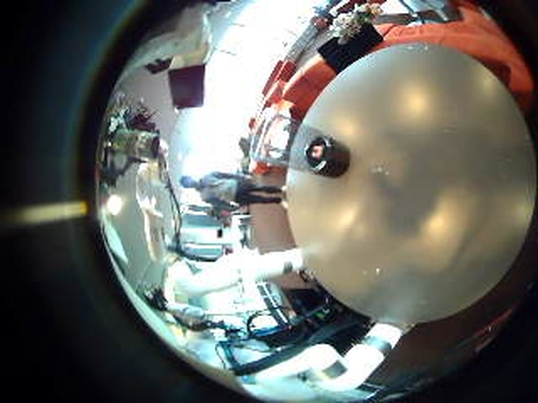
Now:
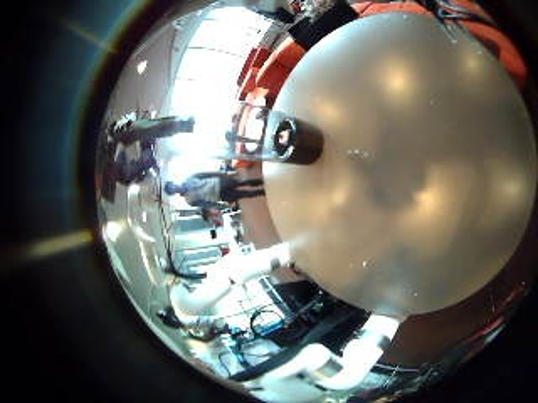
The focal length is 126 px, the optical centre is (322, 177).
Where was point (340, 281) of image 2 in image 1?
[350, 289]
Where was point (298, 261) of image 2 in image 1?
[310, 267]
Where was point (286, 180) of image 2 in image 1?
[311, 189]
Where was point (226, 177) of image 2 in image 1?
[243, 180]
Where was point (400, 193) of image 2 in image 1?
[415, 211]
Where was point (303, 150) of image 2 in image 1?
[333, 164]
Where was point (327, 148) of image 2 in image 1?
[352, 164]
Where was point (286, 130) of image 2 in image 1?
[320, 145]
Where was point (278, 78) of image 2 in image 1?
[304, 93]
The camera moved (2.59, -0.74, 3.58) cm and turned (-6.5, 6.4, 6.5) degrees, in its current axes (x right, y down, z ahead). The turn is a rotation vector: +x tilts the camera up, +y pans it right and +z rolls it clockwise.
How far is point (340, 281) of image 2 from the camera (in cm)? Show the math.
Match in image 1: (350, 289)
Lens distortion: too large to triangulate
Depth ≈ 28.2 cm
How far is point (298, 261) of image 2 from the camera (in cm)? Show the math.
Match in image 1: (310, 267)
Lens distortion: too large to triangulate
Depth ≈ 40.6 cm
